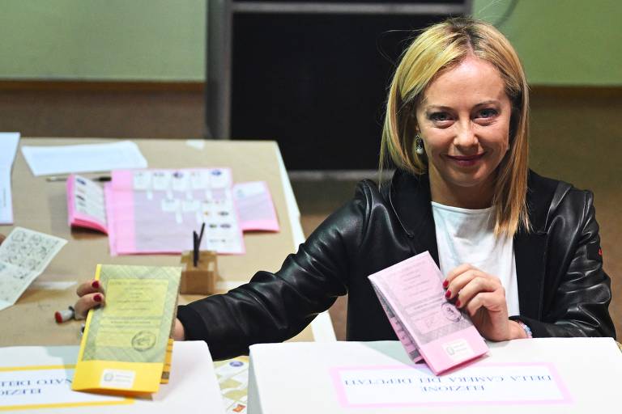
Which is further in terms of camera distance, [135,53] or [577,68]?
[135,53]

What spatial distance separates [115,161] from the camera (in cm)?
263

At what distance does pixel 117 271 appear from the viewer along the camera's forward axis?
1.07 metres

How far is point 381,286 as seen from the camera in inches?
41.8

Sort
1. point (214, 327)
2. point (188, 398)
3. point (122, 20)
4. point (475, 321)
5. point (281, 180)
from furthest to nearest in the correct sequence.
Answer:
point (122, 20) > point (281, 180) > point (214, 327) > point (475, 321) > point (188, 398)

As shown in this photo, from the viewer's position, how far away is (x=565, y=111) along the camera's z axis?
2322 millimetres

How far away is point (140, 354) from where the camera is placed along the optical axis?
0.99m

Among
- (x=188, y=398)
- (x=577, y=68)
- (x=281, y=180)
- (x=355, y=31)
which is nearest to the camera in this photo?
(x=188, y=398)

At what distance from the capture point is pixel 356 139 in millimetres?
4531

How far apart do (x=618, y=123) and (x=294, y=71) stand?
93.7 inches

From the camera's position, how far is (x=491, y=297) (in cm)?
116

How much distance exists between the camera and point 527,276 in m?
1.55

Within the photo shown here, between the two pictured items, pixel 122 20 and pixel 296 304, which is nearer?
pixel 296 304

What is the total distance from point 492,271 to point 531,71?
2.31 ft

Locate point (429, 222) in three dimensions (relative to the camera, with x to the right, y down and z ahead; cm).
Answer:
(20, 3, 159)

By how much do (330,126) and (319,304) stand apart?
297cm

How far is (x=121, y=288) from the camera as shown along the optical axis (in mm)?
1053

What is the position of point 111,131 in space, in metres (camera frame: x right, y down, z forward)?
(-1.12, -0.43, 5.24)

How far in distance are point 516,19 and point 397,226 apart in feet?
2.35

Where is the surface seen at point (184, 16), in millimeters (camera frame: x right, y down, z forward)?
(-732, -1101, 5375)

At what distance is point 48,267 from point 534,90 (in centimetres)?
114

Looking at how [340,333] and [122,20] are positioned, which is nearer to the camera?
[340,333]

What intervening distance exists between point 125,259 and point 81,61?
139 inches
